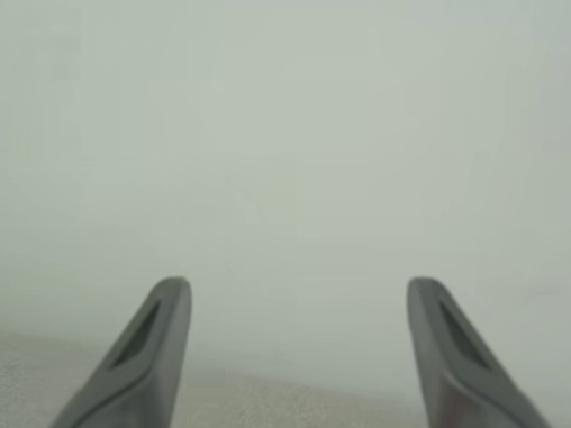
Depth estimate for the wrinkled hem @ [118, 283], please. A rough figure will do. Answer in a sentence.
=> I don't see a wrinkled hem.
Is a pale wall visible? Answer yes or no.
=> Yes
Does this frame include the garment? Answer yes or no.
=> No
